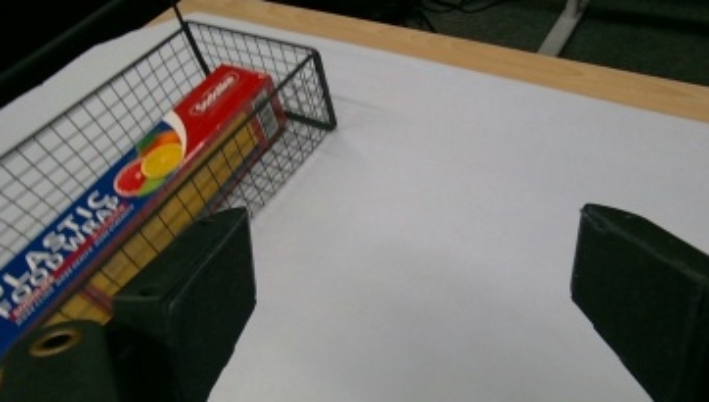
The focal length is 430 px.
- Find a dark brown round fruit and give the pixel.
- No dark brown round fruit in view, so I can't say.
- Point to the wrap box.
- 110,208
